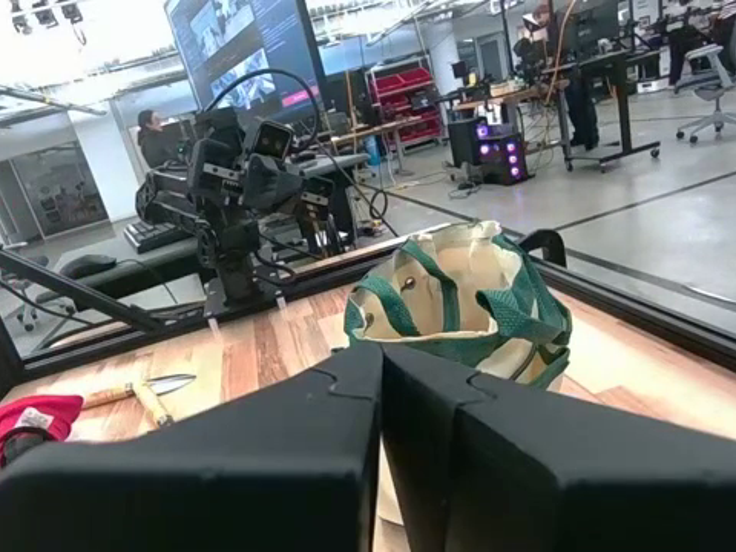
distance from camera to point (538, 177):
487.4cm
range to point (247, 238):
73.3cm
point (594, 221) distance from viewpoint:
339.7cm
